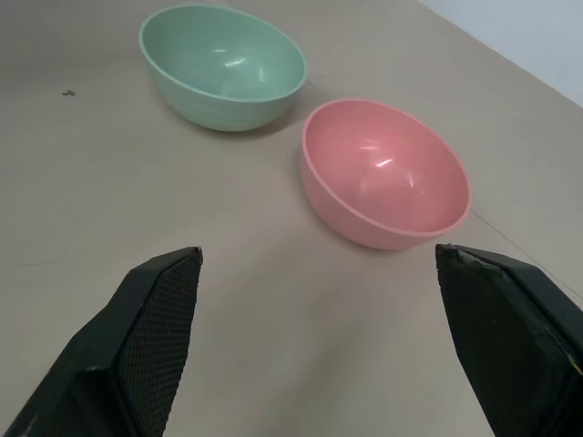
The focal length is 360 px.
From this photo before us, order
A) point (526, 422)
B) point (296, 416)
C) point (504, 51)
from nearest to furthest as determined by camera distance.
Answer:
point (526, 422), point (296, 416), point (504, 51)

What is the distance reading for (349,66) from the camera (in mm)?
439

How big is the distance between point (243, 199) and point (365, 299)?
11.5 cm

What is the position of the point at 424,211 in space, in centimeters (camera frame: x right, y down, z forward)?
(11.1, -0.5, 28.7)

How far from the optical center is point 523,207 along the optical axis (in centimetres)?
37.7

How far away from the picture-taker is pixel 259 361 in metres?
0.21

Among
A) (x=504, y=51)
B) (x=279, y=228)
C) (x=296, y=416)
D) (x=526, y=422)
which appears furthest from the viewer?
(x=504, y=51)

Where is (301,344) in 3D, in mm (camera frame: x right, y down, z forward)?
(9, 78, 222)

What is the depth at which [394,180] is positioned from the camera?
31.0 cm

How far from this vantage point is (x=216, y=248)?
0.24 meters

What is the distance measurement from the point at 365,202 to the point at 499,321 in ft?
0.74

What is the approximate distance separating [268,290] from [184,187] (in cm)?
9.8

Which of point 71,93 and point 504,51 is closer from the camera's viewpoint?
point 71,93

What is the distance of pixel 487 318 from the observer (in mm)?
74

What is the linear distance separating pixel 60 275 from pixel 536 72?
75.3cm

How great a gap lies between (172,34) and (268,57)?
87 millimetres

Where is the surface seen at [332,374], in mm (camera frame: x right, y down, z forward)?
(27, 94, 215)

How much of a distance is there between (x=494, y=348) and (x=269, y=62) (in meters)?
0.32

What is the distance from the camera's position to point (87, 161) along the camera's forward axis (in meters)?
0.25

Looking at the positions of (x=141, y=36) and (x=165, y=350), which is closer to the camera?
(x=165, y=350)

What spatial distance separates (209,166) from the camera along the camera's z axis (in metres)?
0.28

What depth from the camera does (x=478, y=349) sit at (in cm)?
7.7

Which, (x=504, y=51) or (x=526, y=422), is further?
(x=504, y=51)
